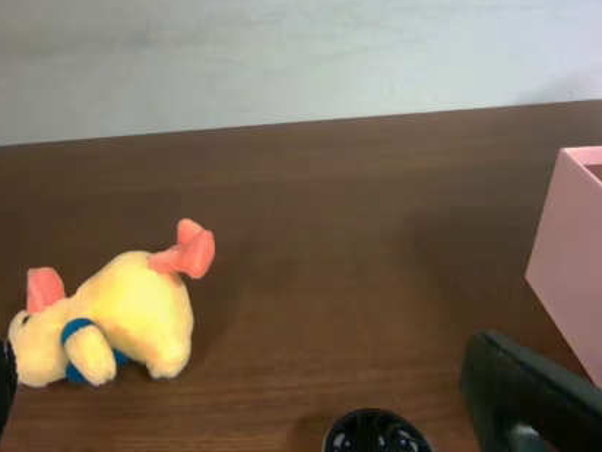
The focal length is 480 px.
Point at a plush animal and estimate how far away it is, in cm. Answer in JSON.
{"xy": [124, 321], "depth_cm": 28.3}
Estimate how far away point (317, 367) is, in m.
0.290
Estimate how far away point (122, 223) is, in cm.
45.4
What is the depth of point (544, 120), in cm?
55.3
